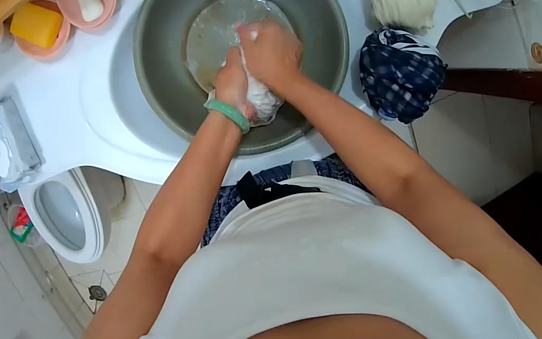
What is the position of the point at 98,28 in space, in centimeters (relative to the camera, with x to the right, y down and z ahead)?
(-31.2, -25.6, 48.6)

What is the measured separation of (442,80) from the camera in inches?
18.69

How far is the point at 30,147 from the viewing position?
1.710 feet

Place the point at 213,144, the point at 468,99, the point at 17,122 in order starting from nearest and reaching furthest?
the point at 213,144 < the point at 17,122 < the point at 468,99

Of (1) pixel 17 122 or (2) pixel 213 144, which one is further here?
(1) pixel 17 122

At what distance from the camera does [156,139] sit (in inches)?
21.97

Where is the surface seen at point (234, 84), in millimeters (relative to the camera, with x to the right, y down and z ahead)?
(-48, -115, 425)

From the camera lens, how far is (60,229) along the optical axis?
3.804 ft

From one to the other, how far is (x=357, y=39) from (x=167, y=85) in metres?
0.375

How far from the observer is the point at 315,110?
1.361 ft

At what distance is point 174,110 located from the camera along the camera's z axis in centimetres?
56.6

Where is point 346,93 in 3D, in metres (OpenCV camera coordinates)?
(0.146, -0.141, 0.589)

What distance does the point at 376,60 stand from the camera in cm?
47.0

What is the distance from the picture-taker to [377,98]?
503mm

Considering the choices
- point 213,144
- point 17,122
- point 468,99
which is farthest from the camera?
point 468,99

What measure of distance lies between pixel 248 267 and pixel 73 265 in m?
1.871

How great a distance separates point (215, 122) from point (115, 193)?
1159 millimetres

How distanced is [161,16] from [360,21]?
37.9 cm

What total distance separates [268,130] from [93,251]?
984 millimetres

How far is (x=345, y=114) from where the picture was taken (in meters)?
0.405

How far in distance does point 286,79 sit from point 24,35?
1.648 feet

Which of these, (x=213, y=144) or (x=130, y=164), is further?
(x=130, y=164)
